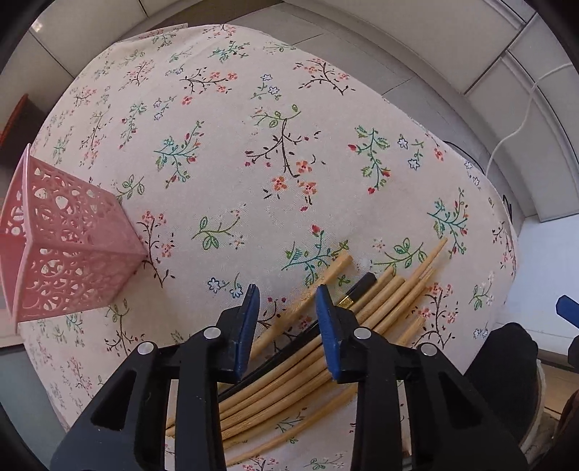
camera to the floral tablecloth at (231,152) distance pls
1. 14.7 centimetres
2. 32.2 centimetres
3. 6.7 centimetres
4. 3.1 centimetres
1
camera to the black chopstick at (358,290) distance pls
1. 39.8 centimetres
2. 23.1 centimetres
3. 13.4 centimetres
3
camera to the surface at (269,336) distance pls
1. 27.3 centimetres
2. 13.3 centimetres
2
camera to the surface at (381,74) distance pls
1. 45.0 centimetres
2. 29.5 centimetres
1
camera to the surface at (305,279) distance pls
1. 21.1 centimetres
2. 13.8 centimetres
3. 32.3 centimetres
2
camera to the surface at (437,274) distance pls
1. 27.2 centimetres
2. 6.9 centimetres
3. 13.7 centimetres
3
